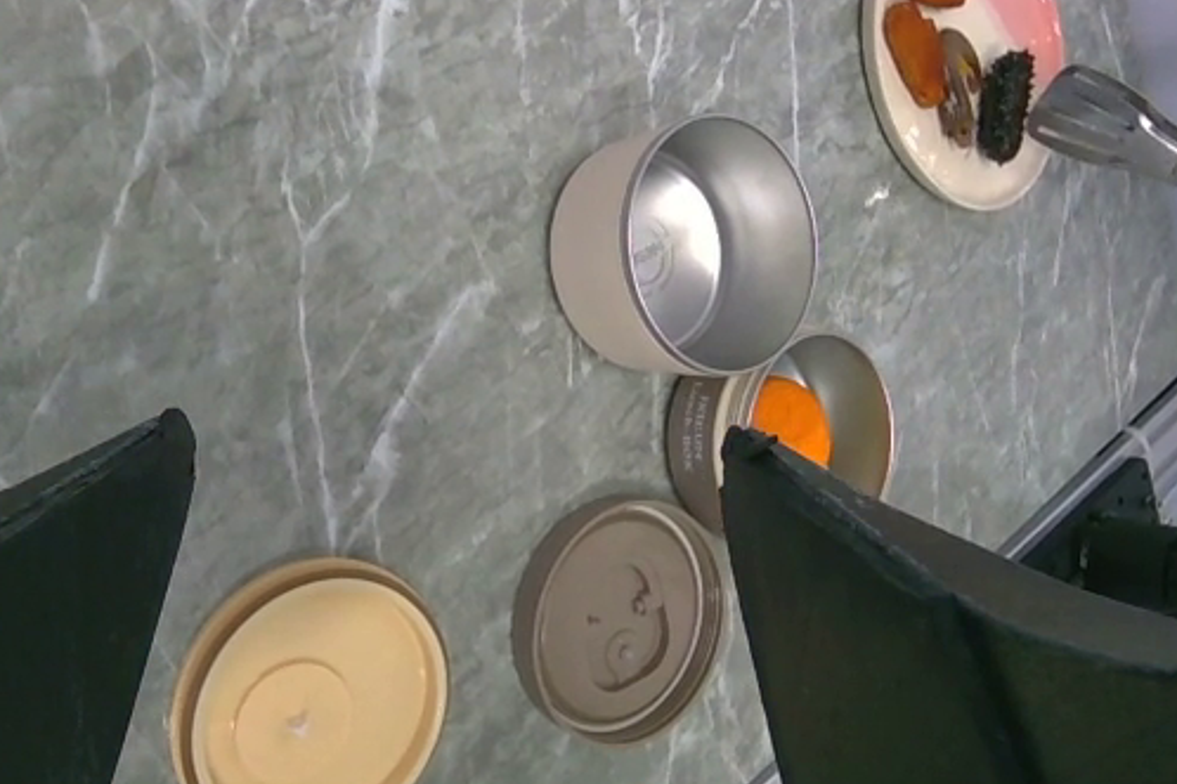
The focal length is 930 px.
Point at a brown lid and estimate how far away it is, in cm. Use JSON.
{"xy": [618, 605], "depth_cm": 44.5}
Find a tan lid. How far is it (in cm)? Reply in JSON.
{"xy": [313, 681], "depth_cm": 36.2}
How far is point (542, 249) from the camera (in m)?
0.431
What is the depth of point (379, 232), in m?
0.389
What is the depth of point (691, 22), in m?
0.481
